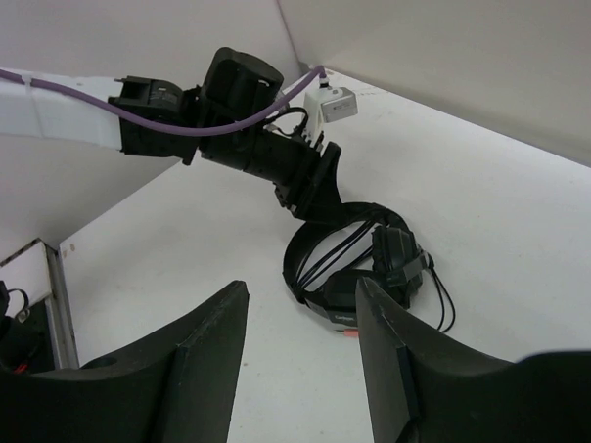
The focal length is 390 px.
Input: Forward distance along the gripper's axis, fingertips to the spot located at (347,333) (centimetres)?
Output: 12.3
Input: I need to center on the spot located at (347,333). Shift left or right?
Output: right
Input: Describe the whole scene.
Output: A robot arm with black and white parts and a purple cable reaches in from the left over a white table. Its end is at a black item with a curved band and bulky padded-looking parts. Two dark gripper fingers show at the bottom edge, and plain pale surfaces rise behind the table.
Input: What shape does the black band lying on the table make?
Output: It makes a rounded, roughly oval loop.
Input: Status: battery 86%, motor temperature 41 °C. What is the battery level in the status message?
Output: The battery level is 86%.
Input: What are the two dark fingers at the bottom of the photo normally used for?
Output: Gripping and picking things up
